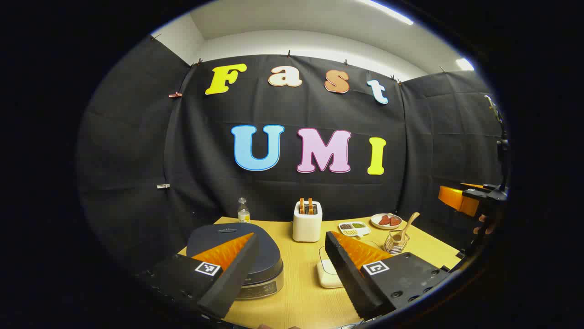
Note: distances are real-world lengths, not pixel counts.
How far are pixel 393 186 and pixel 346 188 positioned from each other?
0.445m

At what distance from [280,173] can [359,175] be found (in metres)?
0.528

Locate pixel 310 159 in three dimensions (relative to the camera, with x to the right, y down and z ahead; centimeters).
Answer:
(11.3, -6.1, 89.9)

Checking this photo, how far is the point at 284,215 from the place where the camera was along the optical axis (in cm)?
88.9

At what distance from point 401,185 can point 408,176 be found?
0.371ft

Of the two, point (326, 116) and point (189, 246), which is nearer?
point (189, 246)

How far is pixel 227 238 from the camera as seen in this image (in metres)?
0.314

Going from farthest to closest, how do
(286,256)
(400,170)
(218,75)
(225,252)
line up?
(400,170) > (218,75) > (286,256) > (225,252)

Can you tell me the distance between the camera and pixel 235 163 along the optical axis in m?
0.869

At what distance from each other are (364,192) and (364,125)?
0.542 meters

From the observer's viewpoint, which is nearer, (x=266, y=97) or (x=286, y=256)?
(x=286, y=256)

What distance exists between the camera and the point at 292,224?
0.794 m

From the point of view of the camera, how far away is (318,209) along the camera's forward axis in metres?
0.652

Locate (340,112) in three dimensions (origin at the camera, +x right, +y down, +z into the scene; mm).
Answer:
(326, -434, 902)

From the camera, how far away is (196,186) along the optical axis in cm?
84.5

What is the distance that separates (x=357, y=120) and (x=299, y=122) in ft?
1.372

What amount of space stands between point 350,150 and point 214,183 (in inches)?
36.46

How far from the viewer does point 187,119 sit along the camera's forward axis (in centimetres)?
79.5

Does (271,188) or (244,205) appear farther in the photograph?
(271,188)

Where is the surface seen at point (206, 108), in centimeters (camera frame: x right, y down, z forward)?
(-61.3, -47.7, 83.4)

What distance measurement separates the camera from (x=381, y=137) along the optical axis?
3.052ft

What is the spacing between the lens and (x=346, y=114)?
906 millimetres

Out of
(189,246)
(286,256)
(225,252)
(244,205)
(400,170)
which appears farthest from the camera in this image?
(400,170)
